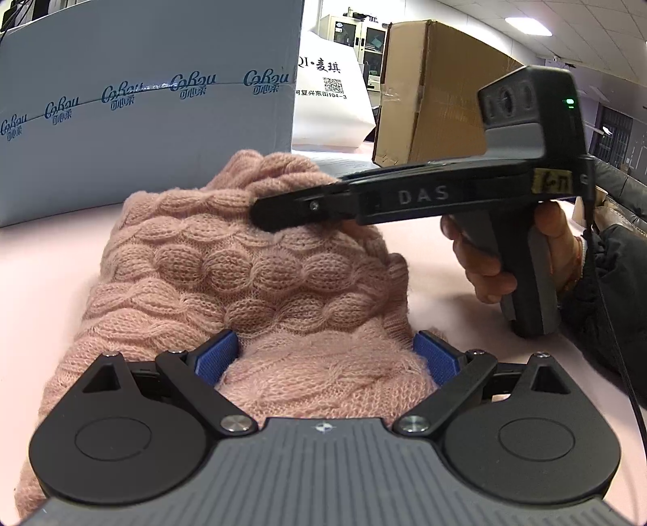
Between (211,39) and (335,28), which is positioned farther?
(335,28)

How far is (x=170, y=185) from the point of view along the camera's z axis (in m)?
0.341

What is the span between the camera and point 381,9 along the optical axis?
119.15 inches

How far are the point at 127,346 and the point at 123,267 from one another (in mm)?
50

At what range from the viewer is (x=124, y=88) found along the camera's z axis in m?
0.250

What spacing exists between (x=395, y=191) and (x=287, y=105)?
282 millimetres

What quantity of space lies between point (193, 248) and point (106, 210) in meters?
0.266

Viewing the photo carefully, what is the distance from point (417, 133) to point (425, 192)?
0.374 metres

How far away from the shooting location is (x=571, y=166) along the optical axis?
0.114 metres

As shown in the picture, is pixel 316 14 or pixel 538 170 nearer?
pixel 538 170

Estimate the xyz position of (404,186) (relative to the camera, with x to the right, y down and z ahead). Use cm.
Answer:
(3.3, -3.2, 12.2)

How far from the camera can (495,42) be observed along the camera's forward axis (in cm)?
354.2

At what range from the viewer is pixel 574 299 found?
0.617 feet

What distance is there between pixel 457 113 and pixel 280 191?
1.374ft

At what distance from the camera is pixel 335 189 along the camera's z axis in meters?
0.145

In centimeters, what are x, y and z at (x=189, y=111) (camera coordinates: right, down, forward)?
(-15.9, -17.8, 29.8)

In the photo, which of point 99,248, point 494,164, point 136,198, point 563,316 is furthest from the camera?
point 99,248

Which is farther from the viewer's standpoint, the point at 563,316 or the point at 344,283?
the point at 563,316

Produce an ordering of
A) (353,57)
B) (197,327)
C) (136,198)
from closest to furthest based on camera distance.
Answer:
(197,327), (136,198), (353,57)

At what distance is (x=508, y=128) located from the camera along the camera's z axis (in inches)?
5.94

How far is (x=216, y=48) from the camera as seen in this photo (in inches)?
10.50

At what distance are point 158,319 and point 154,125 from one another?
0.276 m

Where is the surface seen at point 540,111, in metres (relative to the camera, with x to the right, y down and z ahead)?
(0.110, -0.077, 0.111)
